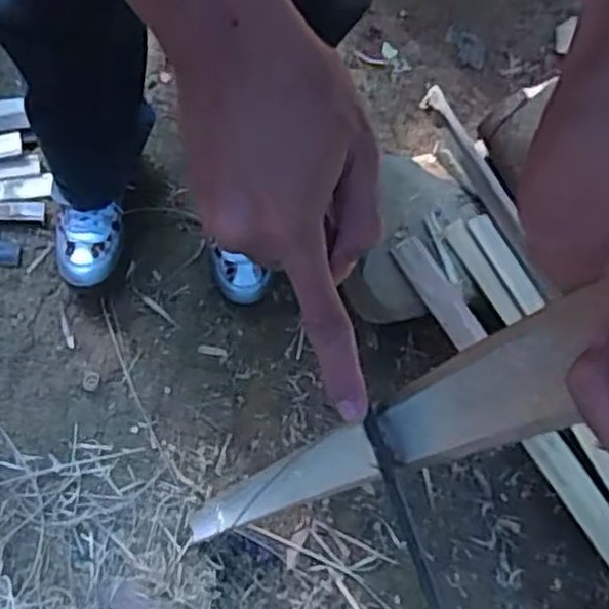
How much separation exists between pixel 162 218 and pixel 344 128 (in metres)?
0.797

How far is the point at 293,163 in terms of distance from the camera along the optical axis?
0.311 meters

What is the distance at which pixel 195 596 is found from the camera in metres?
0.932

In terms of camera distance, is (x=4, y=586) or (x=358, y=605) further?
(x=358, y=605)

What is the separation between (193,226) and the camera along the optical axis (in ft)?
3.559

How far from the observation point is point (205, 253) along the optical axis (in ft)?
3.550

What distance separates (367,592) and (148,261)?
1.813ft

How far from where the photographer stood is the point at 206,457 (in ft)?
3.310

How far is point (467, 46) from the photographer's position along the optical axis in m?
1.273

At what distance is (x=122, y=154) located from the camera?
38.69 inches

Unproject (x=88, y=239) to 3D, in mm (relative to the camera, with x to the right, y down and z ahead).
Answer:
(-295, -88, 986)

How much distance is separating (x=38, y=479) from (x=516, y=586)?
0.668 m

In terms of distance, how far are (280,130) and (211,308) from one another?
2.541ft

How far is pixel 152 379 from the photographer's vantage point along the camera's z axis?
3.372ft

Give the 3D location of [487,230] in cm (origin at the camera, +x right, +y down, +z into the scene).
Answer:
(21.1, -8.4, 98.5)

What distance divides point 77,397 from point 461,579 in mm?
584

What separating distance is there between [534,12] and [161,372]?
2.622 ft

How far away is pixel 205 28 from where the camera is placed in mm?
303

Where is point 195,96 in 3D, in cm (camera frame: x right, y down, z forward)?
(-4.7, -8.3, 31.1)
